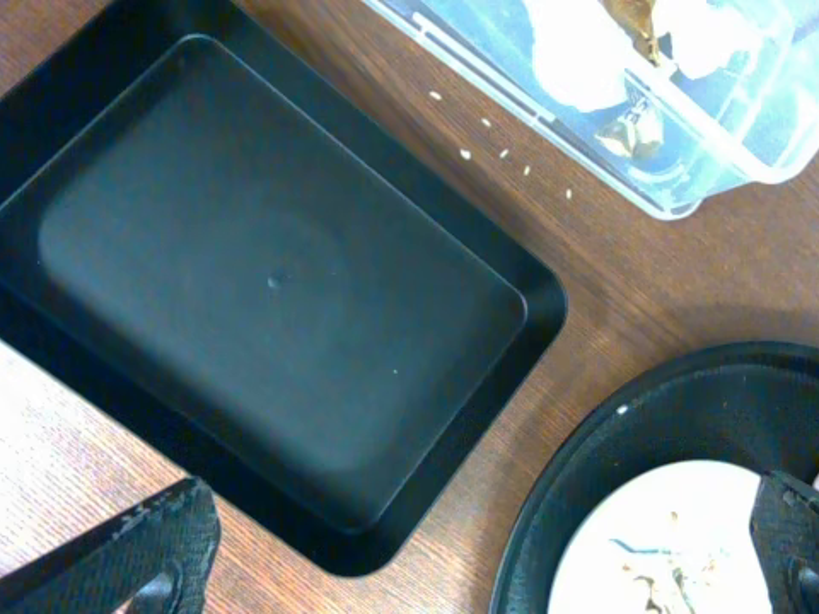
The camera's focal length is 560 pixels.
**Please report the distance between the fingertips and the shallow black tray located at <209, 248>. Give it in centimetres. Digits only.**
26.0

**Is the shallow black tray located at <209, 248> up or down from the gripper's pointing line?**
down

